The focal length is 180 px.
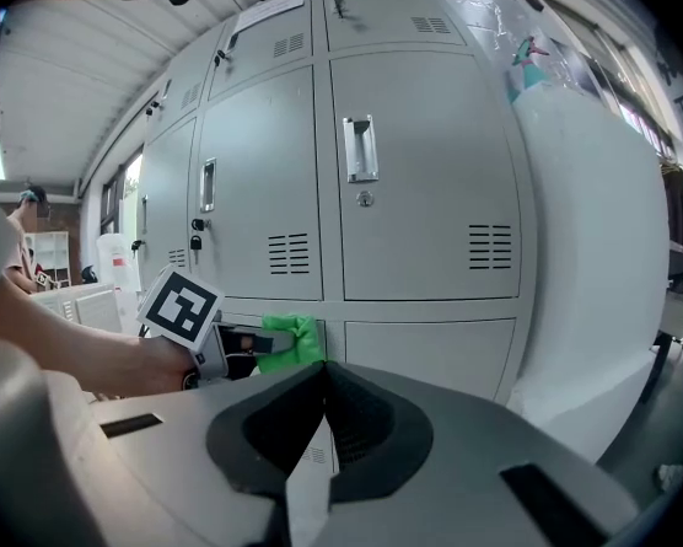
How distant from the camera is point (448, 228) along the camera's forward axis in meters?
0.229

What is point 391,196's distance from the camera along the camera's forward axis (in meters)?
0.239

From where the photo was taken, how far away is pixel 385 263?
0.251m

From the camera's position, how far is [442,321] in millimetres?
243

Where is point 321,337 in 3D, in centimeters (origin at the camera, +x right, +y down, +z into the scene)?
(-3.1, 10.1, 28.1)

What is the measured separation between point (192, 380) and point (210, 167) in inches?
14.59

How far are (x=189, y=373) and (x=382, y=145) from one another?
0.369 meters

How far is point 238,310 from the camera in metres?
0.306

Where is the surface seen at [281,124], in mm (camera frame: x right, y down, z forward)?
(-97, -252, 253)

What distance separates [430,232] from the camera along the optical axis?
235 mm

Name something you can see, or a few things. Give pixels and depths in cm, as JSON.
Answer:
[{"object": "cloth", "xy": [300, 338], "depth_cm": 25.1}, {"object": "lockers", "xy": [415, 170], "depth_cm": 22.8}]

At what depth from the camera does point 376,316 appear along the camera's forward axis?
0.854ft

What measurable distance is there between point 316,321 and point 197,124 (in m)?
0.511

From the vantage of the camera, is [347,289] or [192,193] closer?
[347,289]

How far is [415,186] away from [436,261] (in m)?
0.105

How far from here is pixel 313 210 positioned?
0.855 feet

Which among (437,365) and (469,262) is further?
(437,365)

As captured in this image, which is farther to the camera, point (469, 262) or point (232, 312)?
point (232, 312)
